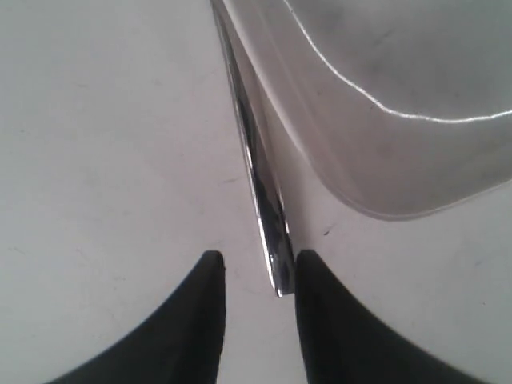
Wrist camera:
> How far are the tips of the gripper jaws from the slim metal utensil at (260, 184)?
4.0 cm
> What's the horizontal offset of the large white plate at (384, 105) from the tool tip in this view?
4.8 cm to the right
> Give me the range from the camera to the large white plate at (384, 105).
15.1 cm
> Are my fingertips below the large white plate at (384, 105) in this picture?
yes
